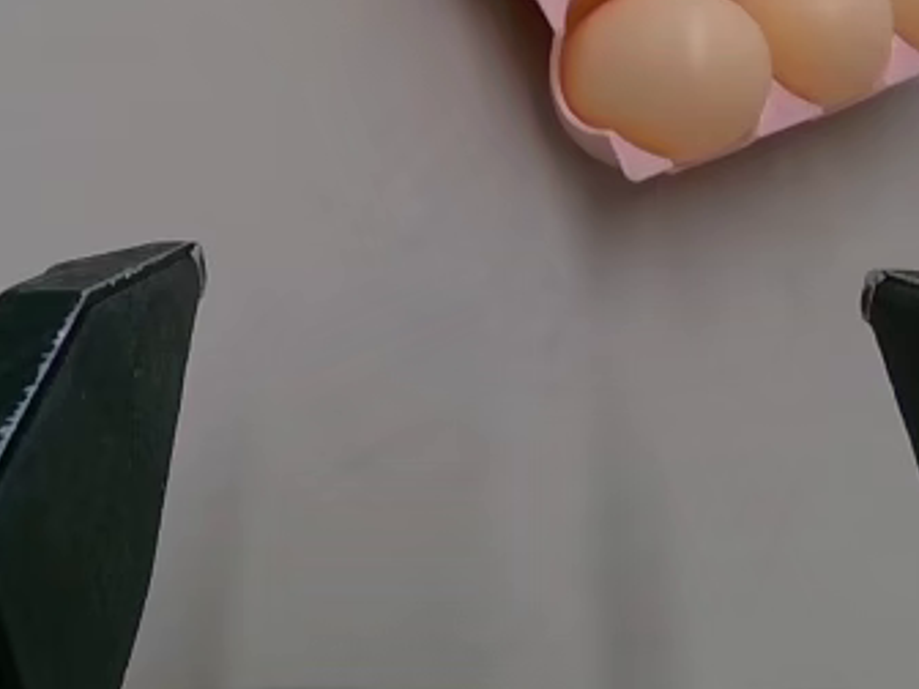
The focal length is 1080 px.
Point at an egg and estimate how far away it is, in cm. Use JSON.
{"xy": [671, 61], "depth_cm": 22.2}
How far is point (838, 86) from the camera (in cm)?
24.4
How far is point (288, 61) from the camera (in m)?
0.23
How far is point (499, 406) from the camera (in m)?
0.21
